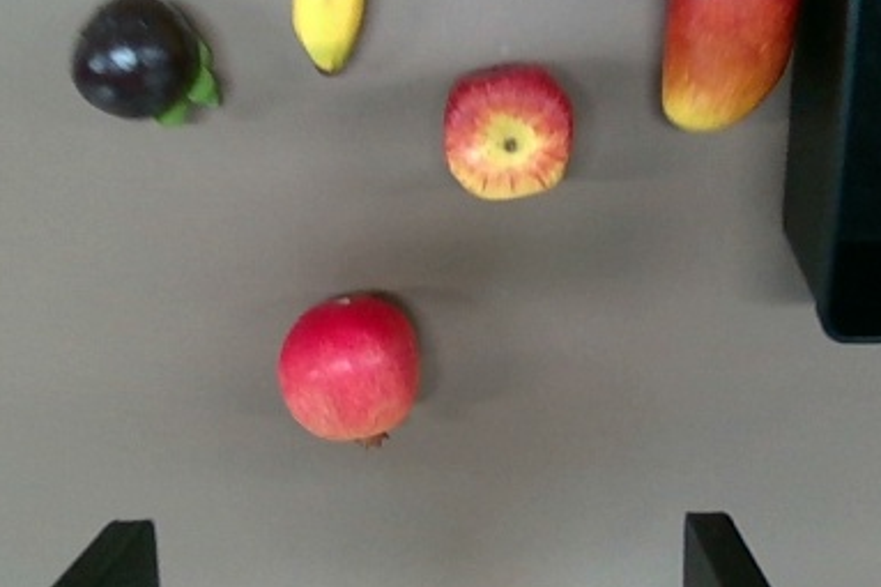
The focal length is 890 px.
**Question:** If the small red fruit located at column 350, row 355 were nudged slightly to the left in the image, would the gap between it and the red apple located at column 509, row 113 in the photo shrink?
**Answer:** No.

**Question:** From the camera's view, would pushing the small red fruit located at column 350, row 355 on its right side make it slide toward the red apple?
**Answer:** No.

